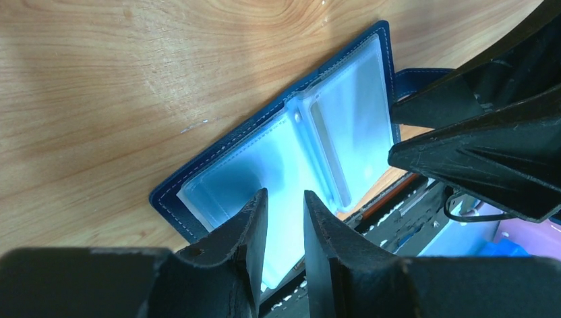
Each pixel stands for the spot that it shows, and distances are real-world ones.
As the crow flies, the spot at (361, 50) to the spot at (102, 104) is 12.9cm.
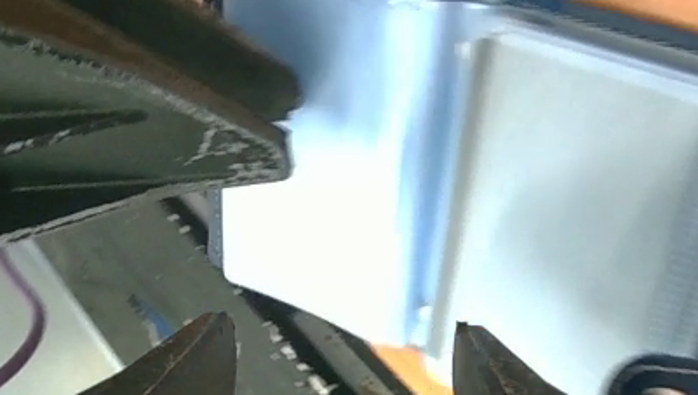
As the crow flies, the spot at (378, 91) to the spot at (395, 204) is 2.9cm.
